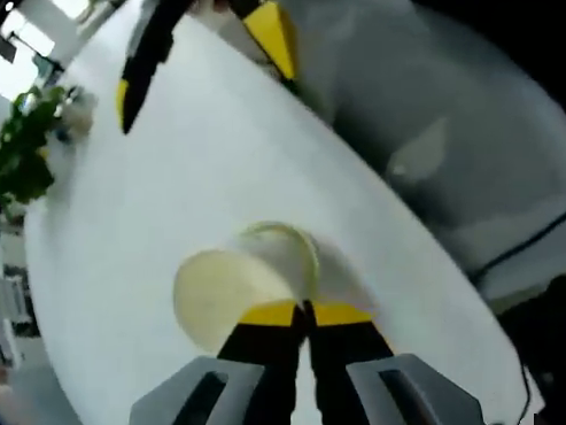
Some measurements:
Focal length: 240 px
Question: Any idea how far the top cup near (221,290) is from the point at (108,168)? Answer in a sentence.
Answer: My estimate is 0.481 meters.

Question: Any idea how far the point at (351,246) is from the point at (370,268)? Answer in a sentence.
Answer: My estimate is 0.031 meters.

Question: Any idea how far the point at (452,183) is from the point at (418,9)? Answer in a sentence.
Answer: My estimate is 0.181 meters.

